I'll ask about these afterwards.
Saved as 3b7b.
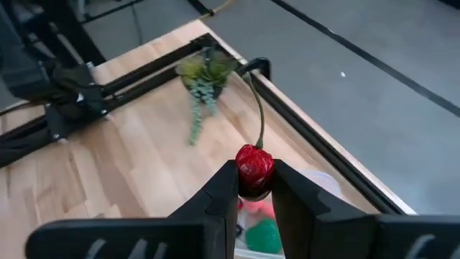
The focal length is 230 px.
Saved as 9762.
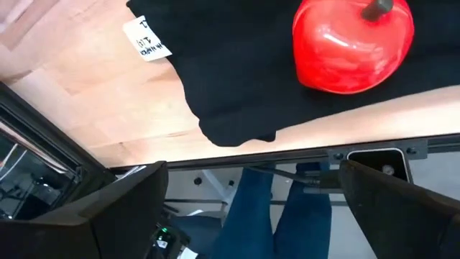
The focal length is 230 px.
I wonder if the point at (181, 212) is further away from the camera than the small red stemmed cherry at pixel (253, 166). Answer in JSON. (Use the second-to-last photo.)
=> {"value": false}
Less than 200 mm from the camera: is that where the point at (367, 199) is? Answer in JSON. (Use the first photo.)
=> {"value": false}
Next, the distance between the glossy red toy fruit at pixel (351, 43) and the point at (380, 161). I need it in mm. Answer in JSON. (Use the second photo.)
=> {"value_mm": 125}
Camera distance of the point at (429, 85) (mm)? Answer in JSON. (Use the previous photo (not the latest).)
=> {"value_mm": 1610}
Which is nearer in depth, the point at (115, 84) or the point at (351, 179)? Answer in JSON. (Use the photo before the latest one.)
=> {"value": "point at (351, 179)"}
